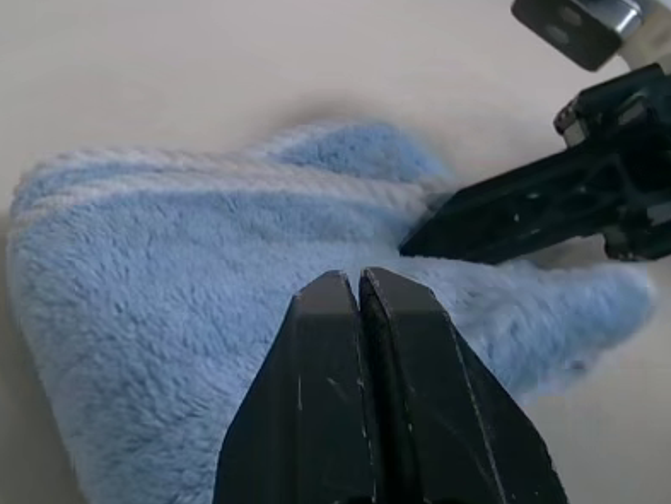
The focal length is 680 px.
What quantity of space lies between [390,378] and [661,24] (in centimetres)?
20.3

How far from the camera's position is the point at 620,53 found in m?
0.243

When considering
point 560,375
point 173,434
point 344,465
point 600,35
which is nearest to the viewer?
point 344,465

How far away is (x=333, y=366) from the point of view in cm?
6.9

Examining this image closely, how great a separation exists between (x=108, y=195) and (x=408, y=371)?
0.119 metres

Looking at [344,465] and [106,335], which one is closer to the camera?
[344,465]

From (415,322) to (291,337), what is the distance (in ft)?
0.048

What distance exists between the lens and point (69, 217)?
0.515ft

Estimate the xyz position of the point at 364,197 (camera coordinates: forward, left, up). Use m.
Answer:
(0.223, -0.009, 0.018)

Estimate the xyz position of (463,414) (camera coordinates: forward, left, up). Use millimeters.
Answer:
(67, -12, -16)

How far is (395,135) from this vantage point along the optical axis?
0.843ft

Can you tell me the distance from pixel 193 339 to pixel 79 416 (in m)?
0.027

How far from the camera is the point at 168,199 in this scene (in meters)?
0.177

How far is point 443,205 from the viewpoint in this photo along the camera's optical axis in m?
0.230

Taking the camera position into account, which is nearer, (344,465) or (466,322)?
(344,465)

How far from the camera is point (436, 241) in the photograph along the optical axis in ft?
0.734

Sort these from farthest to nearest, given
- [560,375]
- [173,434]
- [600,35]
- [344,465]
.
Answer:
[600,35], [560,375], [173,434], [344,465]

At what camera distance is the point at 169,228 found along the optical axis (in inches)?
6.71

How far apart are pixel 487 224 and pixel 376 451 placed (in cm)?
16.6

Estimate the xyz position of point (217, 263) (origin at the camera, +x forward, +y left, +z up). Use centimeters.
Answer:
(16.9, 3.0, -0.3)

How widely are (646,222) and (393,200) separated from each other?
0.266ft

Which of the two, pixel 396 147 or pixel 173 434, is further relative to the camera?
pixel 396 147

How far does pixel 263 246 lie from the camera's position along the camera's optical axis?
0.191 m
